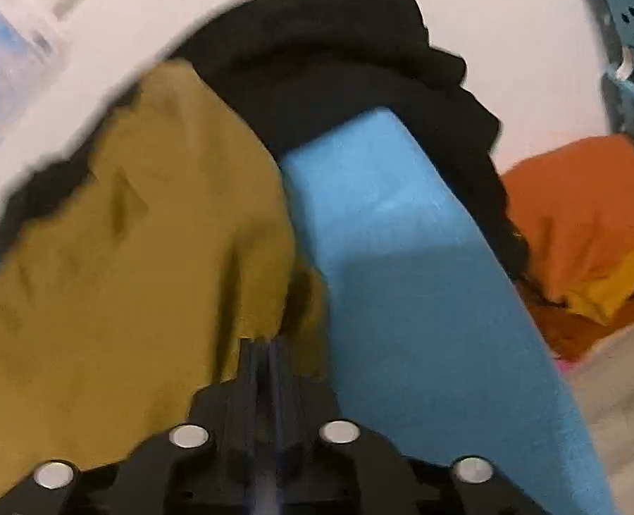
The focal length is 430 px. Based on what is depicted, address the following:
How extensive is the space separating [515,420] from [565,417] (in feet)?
0.05

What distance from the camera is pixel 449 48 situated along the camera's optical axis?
0.48m

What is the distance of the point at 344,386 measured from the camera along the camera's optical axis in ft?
0.47

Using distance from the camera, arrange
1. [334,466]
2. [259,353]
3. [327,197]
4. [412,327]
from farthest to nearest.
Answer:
1. [327,197]
2. [412,327]
3. [259,353]
4. [334,466]

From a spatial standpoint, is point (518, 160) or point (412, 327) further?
point (518, 160)

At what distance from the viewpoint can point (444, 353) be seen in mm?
131

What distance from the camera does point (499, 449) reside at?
10.3cm

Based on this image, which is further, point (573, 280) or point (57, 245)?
point (573, 280)

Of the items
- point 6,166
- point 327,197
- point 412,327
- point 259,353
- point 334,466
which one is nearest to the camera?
point 334,466

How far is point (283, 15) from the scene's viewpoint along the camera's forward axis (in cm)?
31.6

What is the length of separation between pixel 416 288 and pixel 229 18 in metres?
0.37

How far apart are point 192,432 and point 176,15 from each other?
0.47 metres

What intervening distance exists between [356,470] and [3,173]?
24.31 inches

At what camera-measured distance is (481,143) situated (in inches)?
12.02

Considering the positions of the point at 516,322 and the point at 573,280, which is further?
the point at 573,280

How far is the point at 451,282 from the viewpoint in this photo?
147 mm

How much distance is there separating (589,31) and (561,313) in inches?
16.06

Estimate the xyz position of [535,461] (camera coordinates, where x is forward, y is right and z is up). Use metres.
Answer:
(0.096, 0.059, -0.053)

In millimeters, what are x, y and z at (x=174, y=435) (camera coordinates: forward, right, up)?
(74, -26, -34)

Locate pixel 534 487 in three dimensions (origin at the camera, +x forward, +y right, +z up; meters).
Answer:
(0.091, 0.058, -0.058)

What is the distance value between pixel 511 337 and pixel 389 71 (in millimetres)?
192

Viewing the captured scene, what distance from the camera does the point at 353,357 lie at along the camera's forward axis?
14.8 centimetres

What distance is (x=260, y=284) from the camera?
146mm
